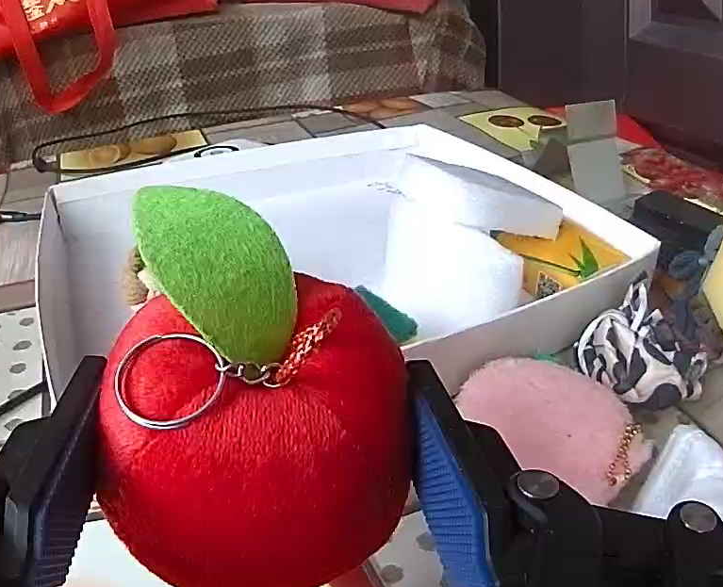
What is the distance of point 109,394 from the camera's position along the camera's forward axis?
0.303 ft

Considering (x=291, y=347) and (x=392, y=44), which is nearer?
(x=291, y=347)

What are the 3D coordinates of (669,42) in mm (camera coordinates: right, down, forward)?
(462, -337, 699)

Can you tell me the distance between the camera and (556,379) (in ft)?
0.645

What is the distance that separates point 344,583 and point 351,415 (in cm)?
10.4

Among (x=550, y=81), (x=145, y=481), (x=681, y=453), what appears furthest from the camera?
(x=550, y=81)

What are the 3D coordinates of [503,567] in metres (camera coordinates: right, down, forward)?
(0.020, 0.036, 0.070)

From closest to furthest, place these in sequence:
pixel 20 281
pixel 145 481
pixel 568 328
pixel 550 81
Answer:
pixel 145 481 → pixel 568 328 → pixel 20 281 → pixel 550 81

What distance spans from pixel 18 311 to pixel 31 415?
0.098 metres

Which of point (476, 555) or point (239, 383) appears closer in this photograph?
point (476, 555)

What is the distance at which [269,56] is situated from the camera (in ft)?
2.265

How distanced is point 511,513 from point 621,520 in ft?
0.064

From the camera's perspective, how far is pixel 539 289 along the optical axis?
297 millimetres

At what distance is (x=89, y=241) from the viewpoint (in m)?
0.359

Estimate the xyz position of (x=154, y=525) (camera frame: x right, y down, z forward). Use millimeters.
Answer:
(-32, 39, 86)

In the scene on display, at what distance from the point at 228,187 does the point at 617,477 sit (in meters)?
0.320

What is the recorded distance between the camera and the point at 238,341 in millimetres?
94

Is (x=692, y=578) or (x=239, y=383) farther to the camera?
(x=239, y=383)

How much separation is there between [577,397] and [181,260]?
14.7 cm

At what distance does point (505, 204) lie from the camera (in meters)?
0.269

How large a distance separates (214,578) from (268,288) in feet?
0.170

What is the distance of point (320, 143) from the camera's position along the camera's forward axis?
42.6cm

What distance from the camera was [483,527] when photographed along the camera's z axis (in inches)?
2.95
